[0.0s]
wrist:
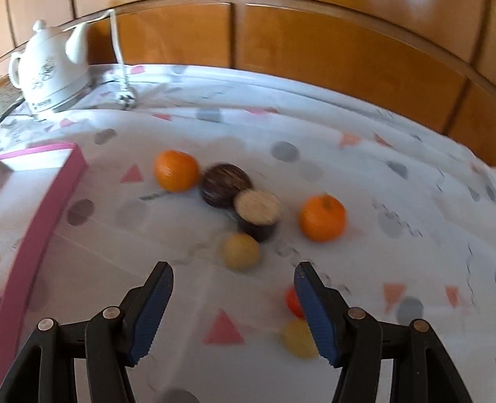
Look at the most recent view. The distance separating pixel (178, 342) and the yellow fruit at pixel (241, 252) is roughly 76 millimetres.
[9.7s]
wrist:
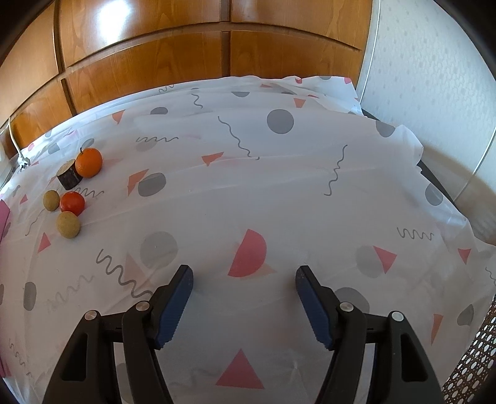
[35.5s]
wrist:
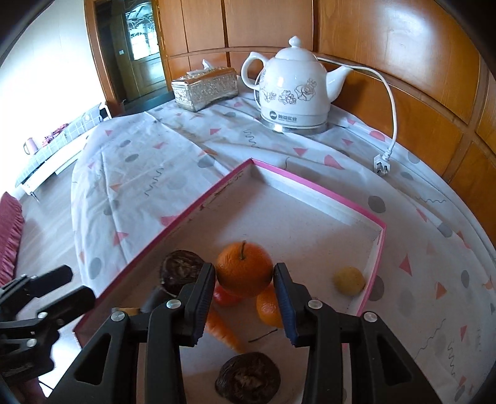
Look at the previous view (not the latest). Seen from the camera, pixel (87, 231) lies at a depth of 137 millimetres.
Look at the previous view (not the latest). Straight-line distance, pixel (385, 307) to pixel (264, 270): 102 millimetres.
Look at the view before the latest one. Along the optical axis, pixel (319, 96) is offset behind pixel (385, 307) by 205 millimetres.
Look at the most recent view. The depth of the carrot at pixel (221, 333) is 130 millimetres.
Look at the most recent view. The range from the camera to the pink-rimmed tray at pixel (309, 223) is 205 millimetres.
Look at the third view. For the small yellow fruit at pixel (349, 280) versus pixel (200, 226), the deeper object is pixel (200, 226).
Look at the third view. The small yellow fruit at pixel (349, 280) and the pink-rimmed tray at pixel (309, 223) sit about 81 millimetres from each other.
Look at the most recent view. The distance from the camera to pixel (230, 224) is 211 millimetres.
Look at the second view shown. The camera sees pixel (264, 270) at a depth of 124 millimetres.
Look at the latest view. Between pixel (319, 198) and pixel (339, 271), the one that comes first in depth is pixel (339, 271).
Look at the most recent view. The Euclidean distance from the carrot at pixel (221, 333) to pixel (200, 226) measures 118 millimetres.
